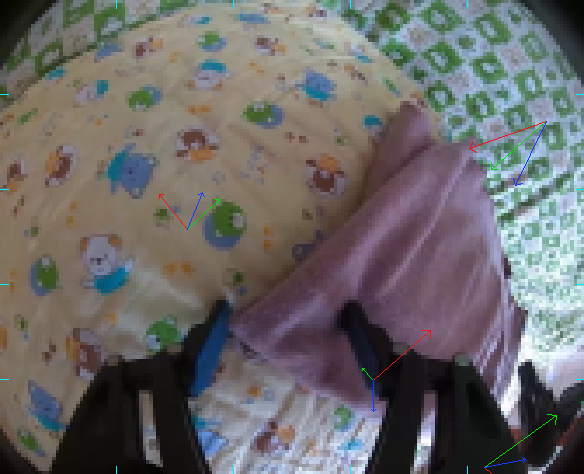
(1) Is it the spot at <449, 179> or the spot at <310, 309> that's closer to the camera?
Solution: spot at <310, 309>
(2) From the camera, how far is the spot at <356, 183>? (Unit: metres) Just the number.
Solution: 0.152
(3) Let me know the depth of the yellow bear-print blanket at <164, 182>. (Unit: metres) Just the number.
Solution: 0.114
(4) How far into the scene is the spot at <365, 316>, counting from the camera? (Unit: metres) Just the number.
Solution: 0.100
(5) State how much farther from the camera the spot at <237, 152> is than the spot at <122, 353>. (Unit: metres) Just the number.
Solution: 0.051
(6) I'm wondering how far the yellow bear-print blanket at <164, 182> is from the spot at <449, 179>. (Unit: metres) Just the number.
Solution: 0.214
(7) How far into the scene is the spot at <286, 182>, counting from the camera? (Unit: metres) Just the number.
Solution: 0.140
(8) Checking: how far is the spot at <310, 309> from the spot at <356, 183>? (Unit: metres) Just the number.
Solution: 0.094
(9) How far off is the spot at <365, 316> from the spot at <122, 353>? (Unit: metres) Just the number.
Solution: 0.128
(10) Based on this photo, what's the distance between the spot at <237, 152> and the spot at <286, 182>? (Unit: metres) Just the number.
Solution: 0.038
